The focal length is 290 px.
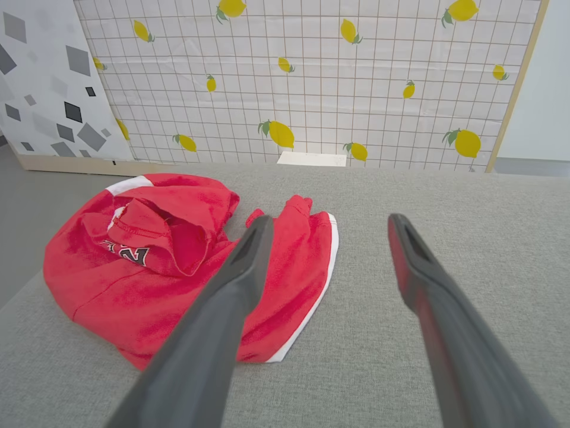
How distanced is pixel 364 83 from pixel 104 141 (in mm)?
937

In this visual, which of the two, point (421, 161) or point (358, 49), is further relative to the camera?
point (421, 161)

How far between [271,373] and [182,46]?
0.903m

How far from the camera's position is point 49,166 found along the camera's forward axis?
1243 mm

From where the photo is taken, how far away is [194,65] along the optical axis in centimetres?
85.7

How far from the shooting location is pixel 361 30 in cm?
70.6

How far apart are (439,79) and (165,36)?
77.1 cm

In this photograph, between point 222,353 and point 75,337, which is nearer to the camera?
point 222,353

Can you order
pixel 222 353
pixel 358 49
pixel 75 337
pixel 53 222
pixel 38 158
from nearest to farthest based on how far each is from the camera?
pixel 222 353 → pixel 75 337 → pixel 358 49 → pixel 53 222 → pixel 38 158

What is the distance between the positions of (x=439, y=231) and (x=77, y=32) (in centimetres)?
111.0

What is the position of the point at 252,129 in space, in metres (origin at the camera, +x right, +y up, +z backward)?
(-0.103, 0.274, -0.944)

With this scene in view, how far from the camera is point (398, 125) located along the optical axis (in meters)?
0.828

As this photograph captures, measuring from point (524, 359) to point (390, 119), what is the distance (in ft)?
2.503

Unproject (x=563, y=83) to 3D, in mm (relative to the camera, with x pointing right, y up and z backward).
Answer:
(895, 420, -791)

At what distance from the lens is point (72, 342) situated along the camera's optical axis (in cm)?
24.3

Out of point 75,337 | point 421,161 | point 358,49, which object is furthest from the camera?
point 421,161

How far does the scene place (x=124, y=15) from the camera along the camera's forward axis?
81.3 cm

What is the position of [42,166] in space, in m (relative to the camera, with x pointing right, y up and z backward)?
(-0.986, 0.194, -1.257)

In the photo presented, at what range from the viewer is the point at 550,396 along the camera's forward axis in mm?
163

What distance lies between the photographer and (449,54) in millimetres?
687

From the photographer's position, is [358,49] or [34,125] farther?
[34,125]

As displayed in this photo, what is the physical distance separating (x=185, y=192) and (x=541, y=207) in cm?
40.5

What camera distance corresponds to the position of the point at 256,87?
858 mm
